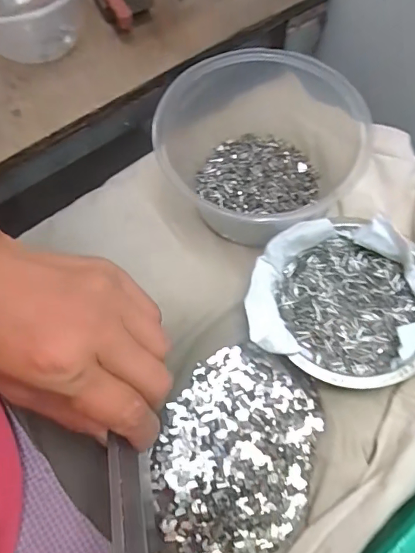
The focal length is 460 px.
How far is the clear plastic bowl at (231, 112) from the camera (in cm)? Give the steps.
Edge pixels: (152, 146), (371, 146)
True span ≈ 16.7 cm
Span in pixels = 371 − 152 = 219 px
Distance from the camera = focal length × true span ÷ span in pixels = 460 × 16.7 ÷ 219 = 35.1 cm
